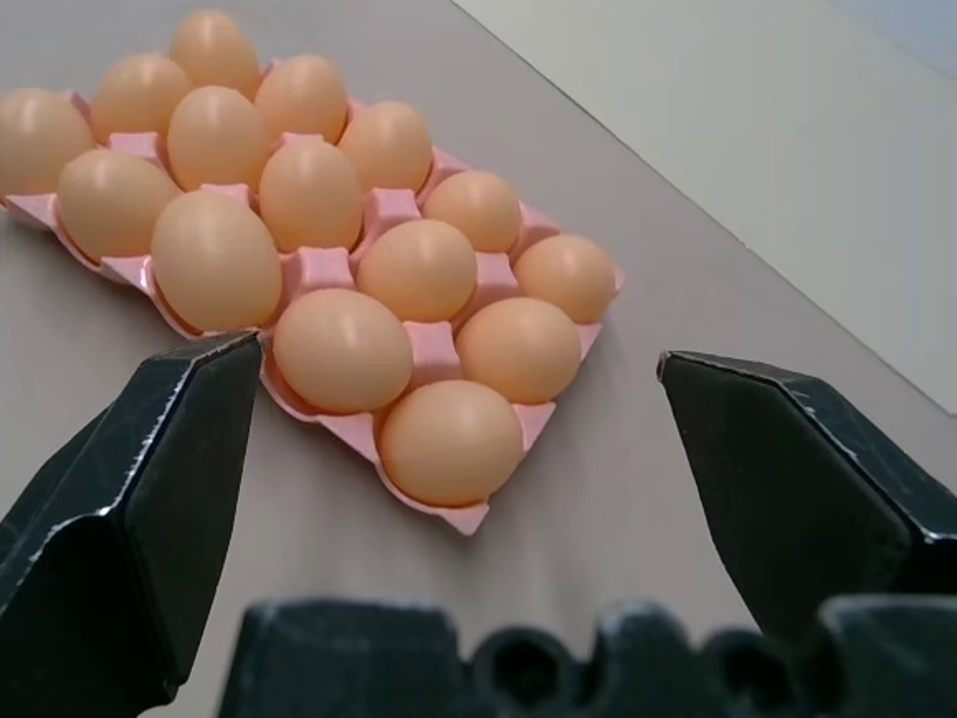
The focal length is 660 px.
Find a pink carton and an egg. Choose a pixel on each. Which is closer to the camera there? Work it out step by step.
Pink carton: pixel (308, 270), depth ≈ 22.3 cm
Egg: pixel (367, 374), depth ≈ 19.7 cm
Depths: 19.7 < 22.3
Answer: egg
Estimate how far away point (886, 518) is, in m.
0.06
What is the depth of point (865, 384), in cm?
28.8
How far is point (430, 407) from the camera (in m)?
0.20
